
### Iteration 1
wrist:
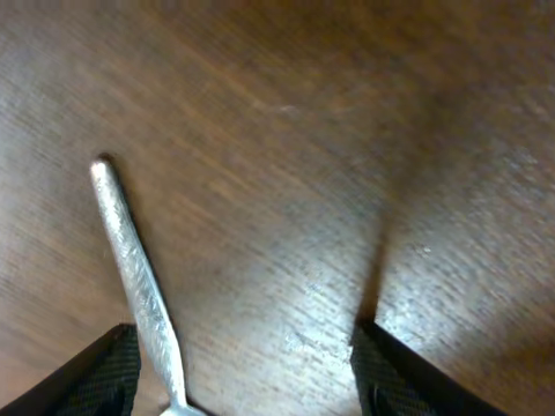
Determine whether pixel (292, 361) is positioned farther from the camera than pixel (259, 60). Yes
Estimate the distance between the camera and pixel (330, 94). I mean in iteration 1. 6.5 cm

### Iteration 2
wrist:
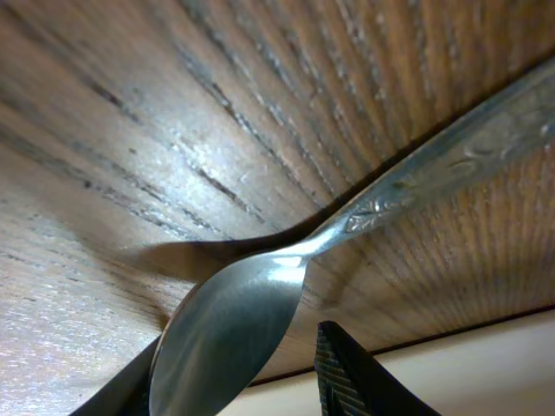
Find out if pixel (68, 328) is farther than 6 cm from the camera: Yes

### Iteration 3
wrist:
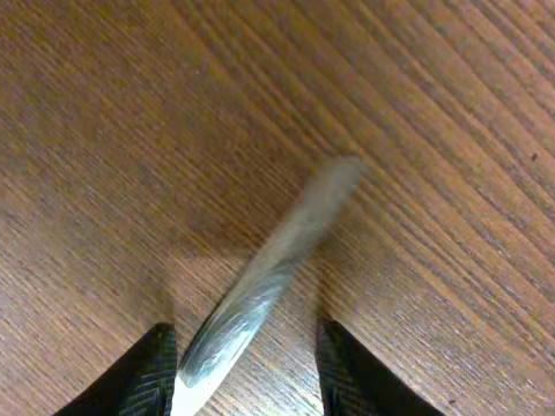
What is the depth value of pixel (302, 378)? 8.5 cm
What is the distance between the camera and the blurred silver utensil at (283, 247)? 8.0 cm
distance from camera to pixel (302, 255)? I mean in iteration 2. 7.2 cm

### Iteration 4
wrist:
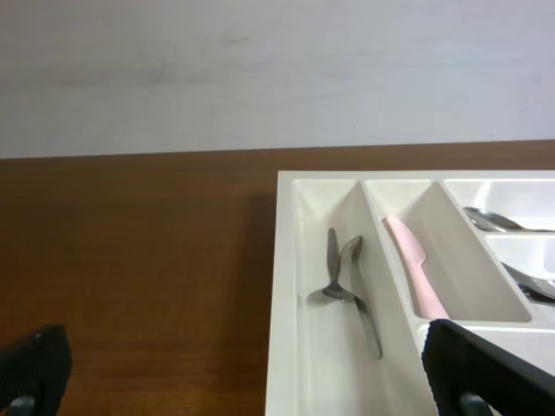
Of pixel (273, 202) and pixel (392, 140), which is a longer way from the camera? Pixel (392, 140)
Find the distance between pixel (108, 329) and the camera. 30.7 cm
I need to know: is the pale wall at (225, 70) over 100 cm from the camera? No
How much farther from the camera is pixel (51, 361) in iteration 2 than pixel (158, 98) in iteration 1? 4.0 cm
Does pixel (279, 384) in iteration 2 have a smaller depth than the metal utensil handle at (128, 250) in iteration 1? No
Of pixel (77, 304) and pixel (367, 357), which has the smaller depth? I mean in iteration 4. Pixel (367, 357)
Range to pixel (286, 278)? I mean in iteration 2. 7.6 cm
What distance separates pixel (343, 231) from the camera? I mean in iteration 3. 8.0 cm
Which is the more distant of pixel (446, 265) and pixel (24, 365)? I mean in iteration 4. Pixel (446, 265)
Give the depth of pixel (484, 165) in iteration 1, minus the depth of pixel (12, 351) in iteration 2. -2.5 cm
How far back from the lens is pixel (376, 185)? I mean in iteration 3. 7.8 cm
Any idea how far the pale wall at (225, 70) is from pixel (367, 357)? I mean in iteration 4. 43.5 cm
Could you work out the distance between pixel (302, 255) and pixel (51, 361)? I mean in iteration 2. 8.9 cm
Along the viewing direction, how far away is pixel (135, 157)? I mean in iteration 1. 7.4 cm
